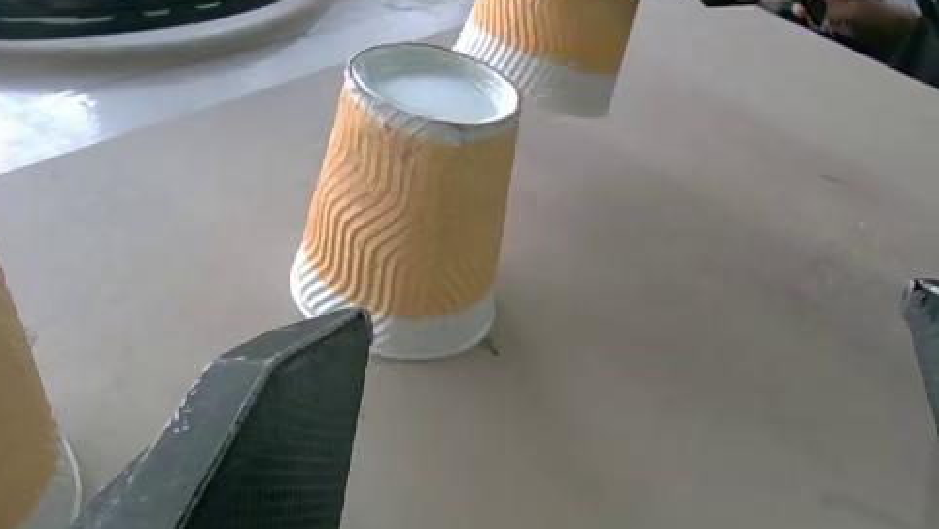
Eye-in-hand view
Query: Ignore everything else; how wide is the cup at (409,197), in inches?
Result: Somewhere near 2.3 inches.
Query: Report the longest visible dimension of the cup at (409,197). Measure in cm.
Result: Around 9.9 centimetres long.
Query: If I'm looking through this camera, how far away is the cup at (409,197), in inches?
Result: Close to 8.6 inches.
